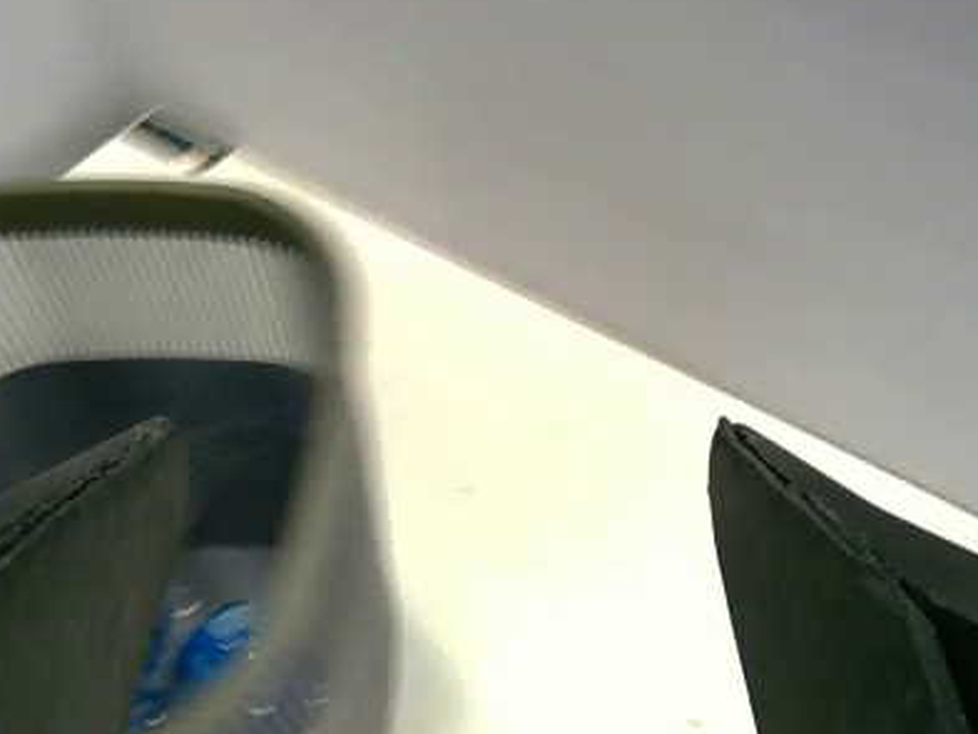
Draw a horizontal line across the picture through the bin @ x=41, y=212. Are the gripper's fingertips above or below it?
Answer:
below
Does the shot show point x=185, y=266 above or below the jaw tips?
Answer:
above
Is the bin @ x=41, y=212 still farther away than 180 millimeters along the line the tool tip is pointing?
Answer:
yes
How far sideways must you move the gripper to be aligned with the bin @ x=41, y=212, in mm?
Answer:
left: 195
